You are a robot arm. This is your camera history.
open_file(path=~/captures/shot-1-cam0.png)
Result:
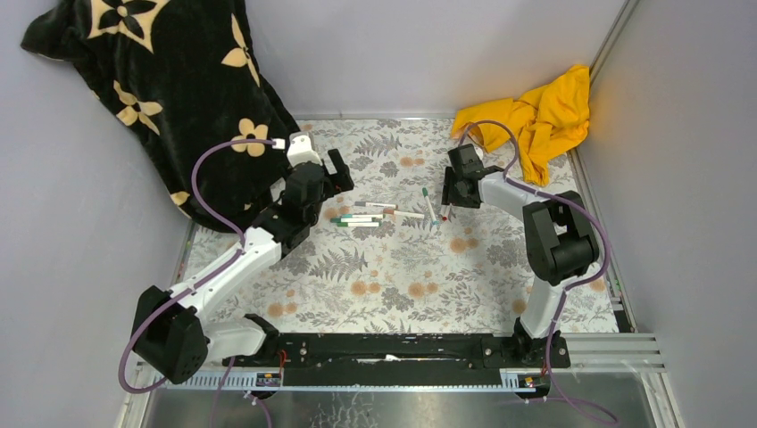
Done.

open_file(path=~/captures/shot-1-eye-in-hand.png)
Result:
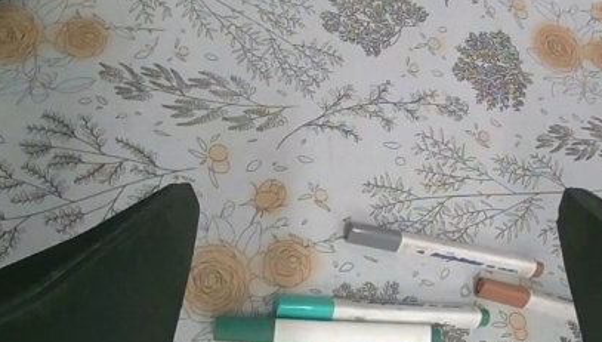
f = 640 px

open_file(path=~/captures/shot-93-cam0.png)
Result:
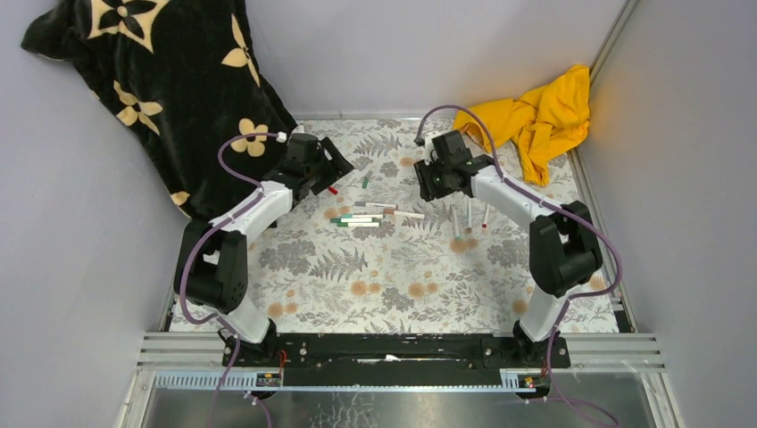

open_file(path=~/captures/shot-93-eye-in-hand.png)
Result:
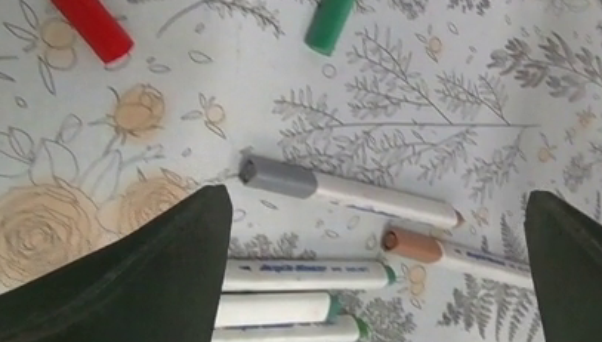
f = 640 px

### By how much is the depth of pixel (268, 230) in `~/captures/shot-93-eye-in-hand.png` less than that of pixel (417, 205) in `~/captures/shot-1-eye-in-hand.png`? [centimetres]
10.2 cm

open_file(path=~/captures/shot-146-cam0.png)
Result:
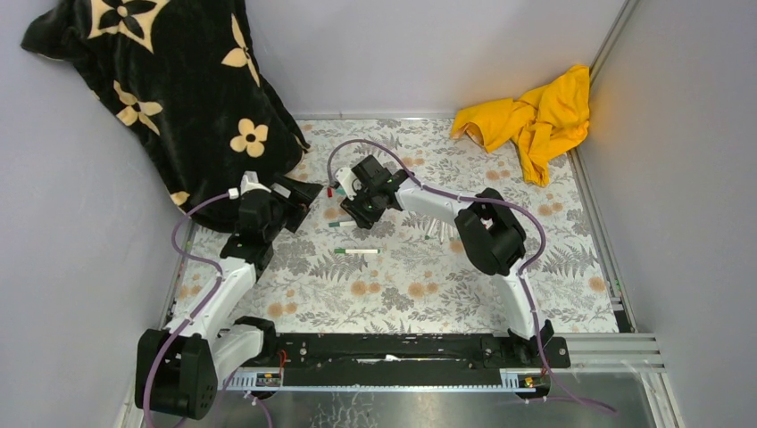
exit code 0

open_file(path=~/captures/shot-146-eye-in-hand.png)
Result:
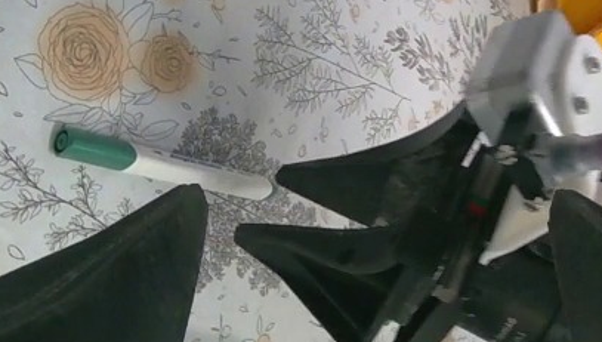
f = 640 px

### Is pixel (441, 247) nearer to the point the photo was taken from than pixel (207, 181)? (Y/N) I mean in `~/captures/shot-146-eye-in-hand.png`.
Y

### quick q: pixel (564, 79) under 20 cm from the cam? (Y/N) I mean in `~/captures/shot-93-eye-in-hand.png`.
N

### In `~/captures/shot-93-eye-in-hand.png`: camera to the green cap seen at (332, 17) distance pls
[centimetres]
26.8 cm

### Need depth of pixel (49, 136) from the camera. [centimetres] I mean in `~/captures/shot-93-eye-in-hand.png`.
23.4 cm

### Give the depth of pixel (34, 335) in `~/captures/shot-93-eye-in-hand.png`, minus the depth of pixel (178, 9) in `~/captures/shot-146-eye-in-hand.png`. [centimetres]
-22.8 cm

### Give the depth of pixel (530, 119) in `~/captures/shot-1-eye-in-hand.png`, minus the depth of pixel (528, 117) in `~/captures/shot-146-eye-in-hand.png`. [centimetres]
24.5 cm

